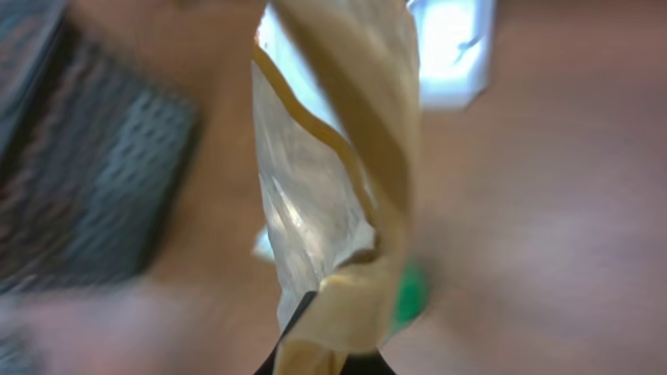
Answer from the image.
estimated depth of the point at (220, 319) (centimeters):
50.7
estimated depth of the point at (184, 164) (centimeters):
60.3
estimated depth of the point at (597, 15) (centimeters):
38.5
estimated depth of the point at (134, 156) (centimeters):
50.7
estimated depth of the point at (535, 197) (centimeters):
36.5
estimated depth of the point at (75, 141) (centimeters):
42.8
